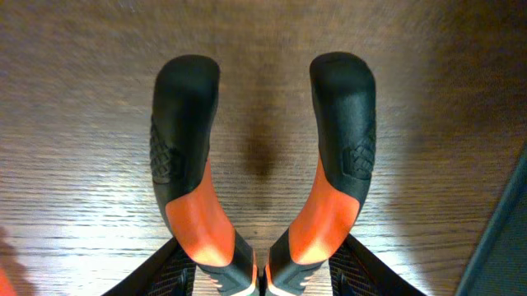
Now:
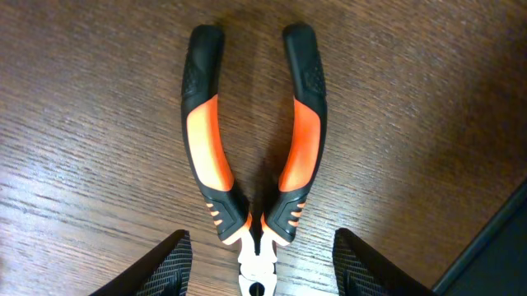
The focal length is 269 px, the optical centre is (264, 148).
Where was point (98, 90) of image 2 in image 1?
[50, 118]
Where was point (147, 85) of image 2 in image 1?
[92, 96]
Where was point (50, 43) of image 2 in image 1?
out of view
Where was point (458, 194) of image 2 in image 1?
[484, 97]
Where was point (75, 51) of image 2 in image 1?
[11, 87]
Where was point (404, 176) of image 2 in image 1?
[407, 98]
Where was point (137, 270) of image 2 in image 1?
on the gripper
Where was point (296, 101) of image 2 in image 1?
moved
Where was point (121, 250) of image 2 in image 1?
hidden
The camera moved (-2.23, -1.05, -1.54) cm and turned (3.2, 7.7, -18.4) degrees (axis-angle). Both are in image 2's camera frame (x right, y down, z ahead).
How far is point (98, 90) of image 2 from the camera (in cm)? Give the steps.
Same point in image 1: (50, 118)
Lens distortion: small
With the camera's turn undone = (50, 118) rotated by (-3.2, -7.7, 18.4) degrees = (9, 51)
Parallax in x = 9 − 98 = -89 px
Pixels from centre = 9 − 264 = -255 px
Depth = (focal length × move right − pixels from centre × move ahead) / parallax = (269 × (-2.23) − (-255) × (-1.54)) / (-89) = (-599.87 − 392.7) / (-89) = -992.57 / (-89) = 11.2 cm
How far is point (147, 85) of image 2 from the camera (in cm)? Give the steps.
Same point in image 1: (92, 96)
Lens distortion: small
With the camera's turn undone = (92, 96) rotated by (-3.2, -7.7, 18.4) degrees = (66, 45)
Parallax in x = 66 − 147 = -81 px
Pixels from centre = 66 − 264 = -198 px
Depth = (focal length × move right − pixels from centre × move ahead) / parallax = (269 × (-2.23) − (-198) × (-1.54)) / (-81) = (-599.87 − 304.92) / (-81) = -904.79 / (-81) = 11.2 cm
